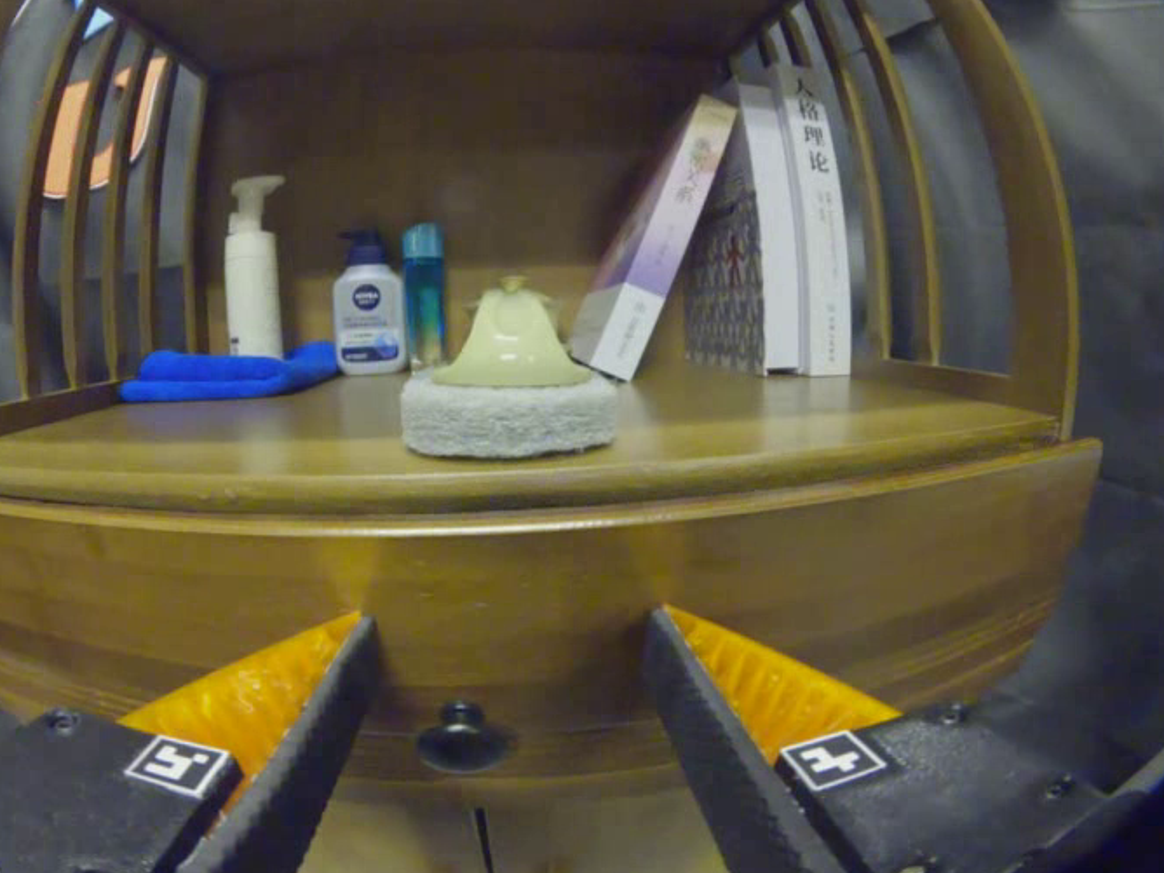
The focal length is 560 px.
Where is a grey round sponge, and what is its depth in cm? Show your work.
Pixel: (469, 422)
Endpoints: (401, 413), (613, 418)
Apparent span = √((613 − 401)² + (418 − 413)²) = 212 px
Real span ≈ 6.7 cm
Distance = focal length × real span / apparent span = 560 × 6.7 / 212 = 17.7 cm
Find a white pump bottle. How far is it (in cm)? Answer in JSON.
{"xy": [253, 269], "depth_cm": 40.1}
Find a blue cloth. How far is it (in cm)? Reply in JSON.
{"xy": [183, 378], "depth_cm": 34.6}
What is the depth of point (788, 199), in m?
0.320
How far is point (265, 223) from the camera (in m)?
0.417
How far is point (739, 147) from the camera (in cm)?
32.9
